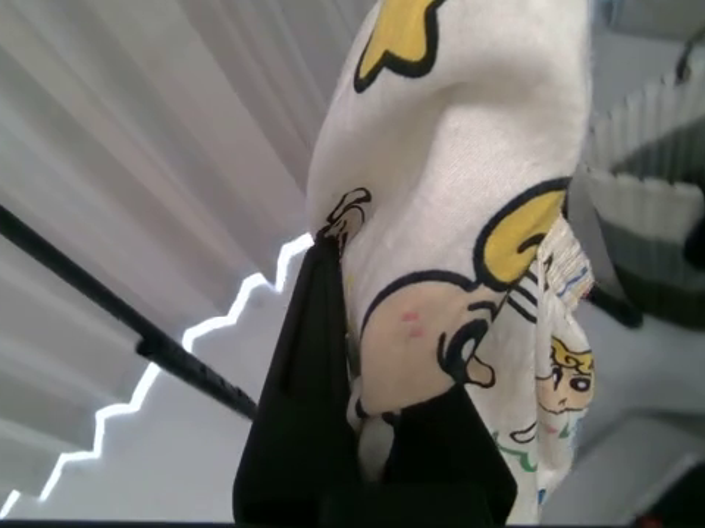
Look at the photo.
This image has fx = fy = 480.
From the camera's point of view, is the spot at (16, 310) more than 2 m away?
nope
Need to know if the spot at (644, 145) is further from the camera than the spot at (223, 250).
nope
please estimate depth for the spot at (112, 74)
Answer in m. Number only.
0.893
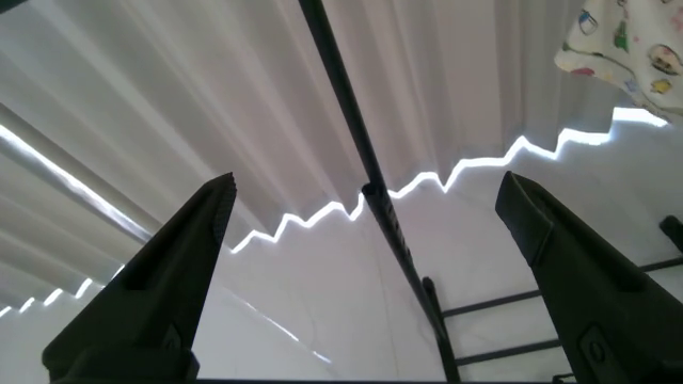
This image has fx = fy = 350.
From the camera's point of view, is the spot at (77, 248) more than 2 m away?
nope
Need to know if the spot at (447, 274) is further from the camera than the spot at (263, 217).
nope
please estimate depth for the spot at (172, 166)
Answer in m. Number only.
1.182
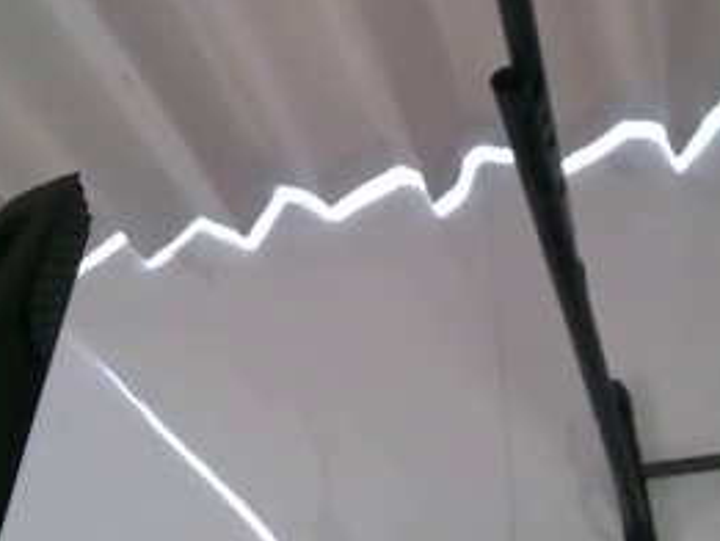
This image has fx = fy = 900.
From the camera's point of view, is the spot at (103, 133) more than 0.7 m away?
yep
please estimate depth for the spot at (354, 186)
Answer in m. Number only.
1.540
